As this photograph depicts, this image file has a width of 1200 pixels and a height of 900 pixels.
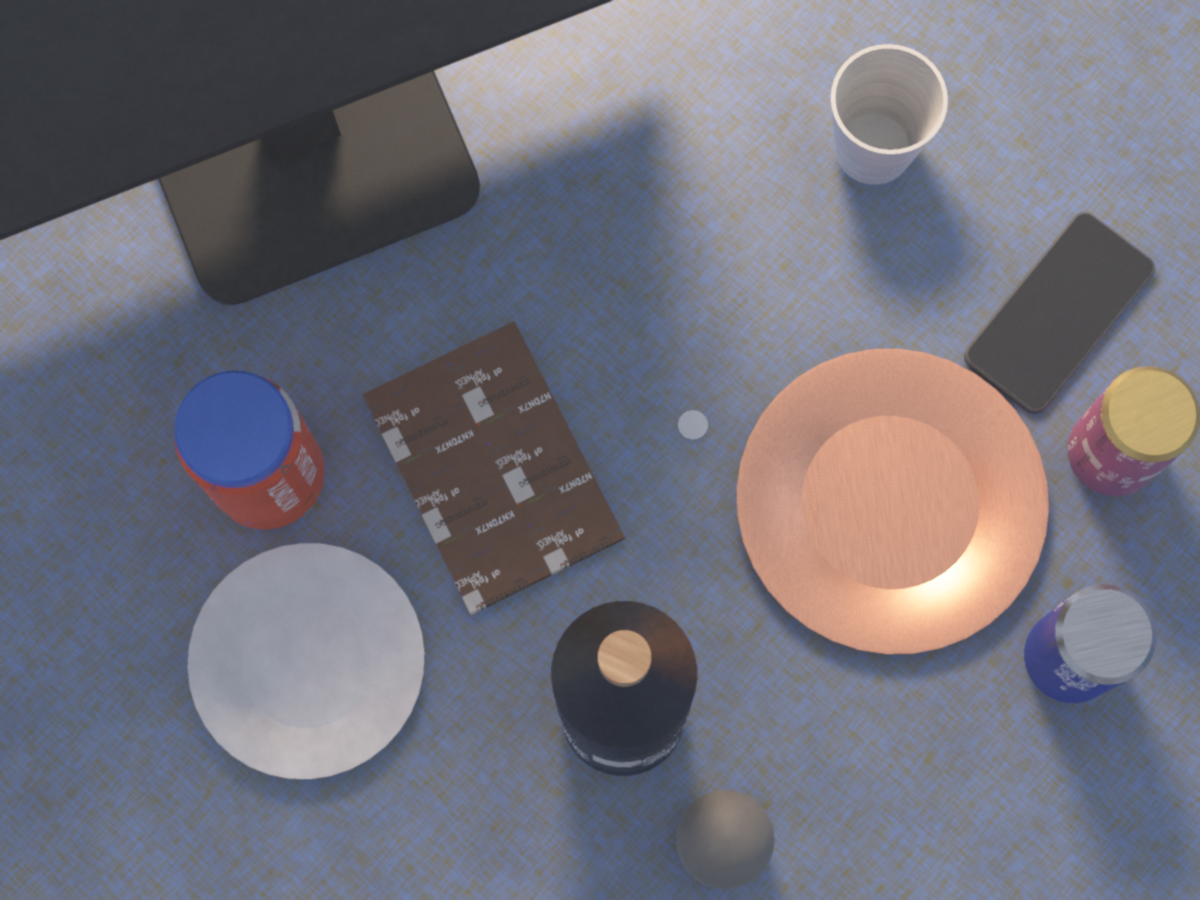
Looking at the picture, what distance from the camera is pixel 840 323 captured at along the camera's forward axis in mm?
1599

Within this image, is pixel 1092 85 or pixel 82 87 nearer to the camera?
pixel 82 87

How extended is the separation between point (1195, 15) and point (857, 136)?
0.275 metres

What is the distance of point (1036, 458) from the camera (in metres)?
1.560

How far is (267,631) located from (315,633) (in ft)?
0.112

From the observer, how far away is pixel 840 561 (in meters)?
1.556

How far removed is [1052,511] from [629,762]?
376 mm

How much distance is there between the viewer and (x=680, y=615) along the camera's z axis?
1.553m

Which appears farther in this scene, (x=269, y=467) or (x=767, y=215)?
(x=767, y=215)

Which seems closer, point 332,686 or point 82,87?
point 82,87

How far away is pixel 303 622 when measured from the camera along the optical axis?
1550mm

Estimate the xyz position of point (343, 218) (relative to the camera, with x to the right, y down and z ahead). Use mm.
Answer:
(-189, -170, 1609)

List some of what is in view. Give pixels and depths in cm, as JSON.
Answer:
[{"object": "can", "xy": [1133, 431], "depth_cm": 145.4}, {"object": "ball", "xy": [725, 839], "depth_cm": 145.2}]

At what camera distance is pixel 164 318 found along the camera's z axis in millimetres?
1604

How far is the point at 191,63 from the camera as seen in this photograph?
139.3cm

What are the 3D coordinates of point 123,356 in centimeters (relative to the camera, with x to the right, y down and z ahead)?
(-34.8, -6.8, 159.8)

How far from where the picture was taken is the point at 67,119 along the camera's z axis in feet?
4.582

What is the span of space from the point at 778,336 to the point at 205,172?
0.440 m
